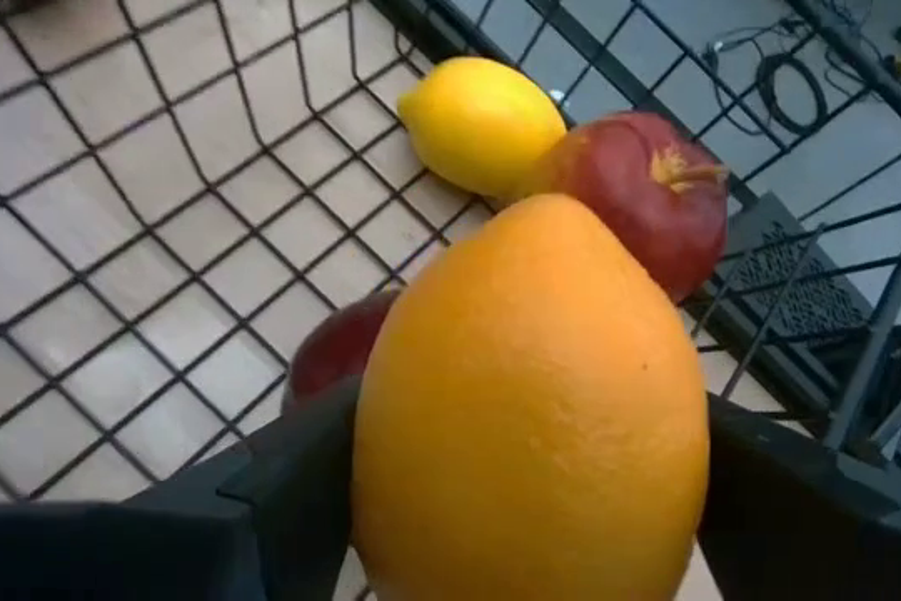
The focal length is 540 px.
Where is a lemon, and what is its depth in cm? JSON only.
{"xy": [479, 116], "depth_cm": 20.9}
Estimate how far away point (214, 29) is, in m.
0.239
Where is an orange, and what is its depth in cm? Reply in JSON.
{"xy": [531, 456], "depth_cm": 6.7}
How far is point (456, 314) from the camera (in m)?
0.075
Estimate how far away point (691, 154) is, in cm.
19.5
